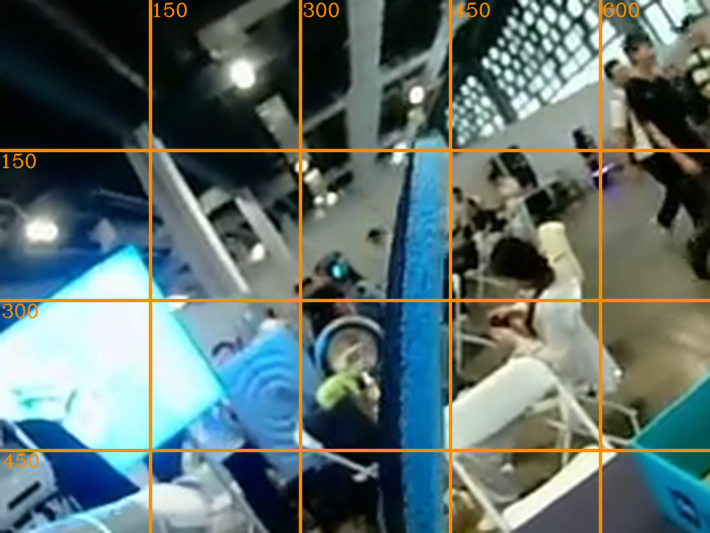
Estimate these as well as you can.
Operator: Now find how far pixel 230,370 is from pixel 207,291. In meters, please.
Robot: Roughly 3.25 meters.
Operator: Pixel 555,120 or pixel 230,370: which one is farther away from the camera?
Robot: Pixel 555,120, it's more distant.
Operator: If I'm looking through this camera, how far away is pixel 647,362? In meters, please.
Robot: Looks like 2.80 meters.
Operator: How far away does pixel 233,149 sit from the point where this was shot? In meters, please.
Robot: It's about 7.22 meters away.
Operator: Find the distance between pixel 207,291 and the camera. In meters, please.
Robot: Somewhere near 6.35 meters.
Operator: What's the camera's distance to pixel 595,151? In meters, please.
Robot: The depth is 6.69 meters.
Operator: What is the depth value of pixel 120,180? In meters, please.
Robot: Somewhere near 6.52 meters.
